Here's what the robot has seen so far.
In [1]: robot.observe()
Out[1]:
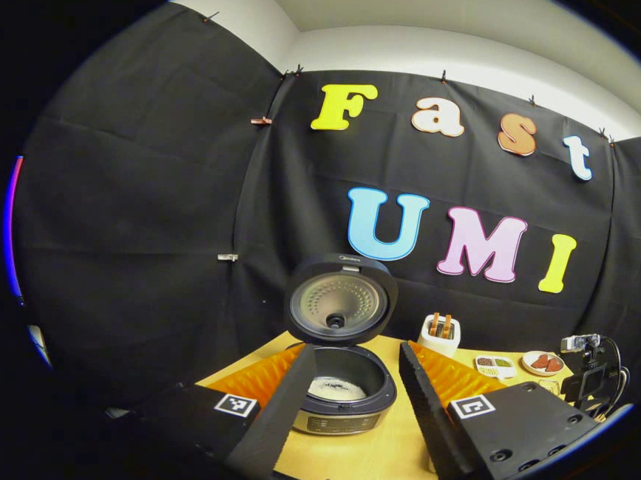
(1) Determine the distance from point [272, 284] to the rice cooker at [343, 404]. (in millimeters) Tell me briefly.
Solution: Close to 810 millimetres.
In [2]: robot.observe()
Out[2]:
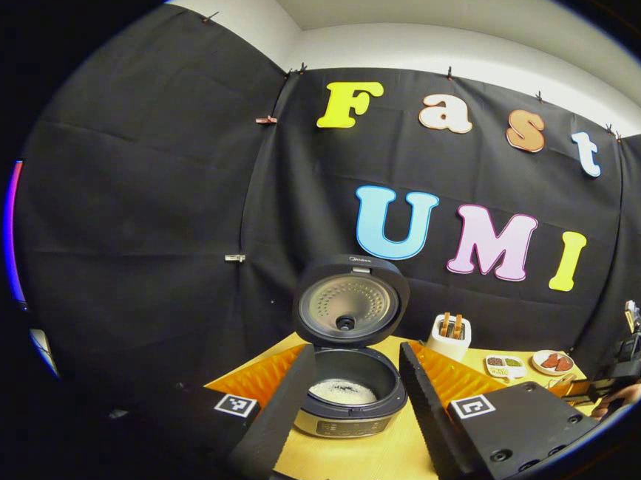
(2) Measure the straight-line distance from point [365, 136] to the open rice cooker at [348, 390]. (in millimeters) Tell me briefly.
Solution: Around 1045 millimetres.
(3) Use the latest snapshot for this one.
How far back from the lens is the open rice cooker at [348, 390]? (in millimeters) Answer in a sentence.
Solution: I'd say 432 millimetres.
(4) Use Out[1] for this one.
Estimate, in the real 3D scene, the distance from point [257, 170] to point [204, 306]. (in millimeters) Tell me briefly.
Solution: Straight line: 760 millimetres.
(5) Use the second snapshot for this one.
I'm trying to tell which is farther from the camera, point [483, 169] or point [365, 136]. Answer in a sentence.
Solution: Point [365, 136] is further away.
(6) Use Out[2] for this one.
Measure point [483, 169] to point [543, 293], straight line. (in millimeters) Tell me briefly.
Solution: Estimated: 667 millimetres.
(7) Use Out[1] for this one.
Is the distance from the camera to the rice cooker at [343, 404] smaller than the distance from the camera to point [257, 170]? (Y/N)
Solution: Y
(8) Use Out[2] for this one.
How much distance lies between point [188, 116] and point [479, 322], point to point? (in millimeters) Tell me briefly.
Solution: Best guess: 1478 millimetres.
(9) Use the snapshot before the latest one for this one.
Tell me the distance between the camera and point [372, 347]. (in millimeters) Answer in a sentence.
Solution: It's about 783 millimetres away.
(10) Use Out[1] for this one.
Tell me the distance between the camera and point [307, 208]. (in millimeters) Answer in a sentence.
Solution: I'd say 1040 millimetres.
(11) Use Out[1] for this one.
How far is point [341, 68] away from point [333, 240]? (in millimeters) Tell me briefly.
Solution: Best guess: 1101 millimetres.
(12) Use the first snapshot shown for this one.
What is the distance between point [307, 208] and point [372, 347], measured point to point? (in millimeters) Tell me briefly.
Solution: Estimated: 709 millimetres.
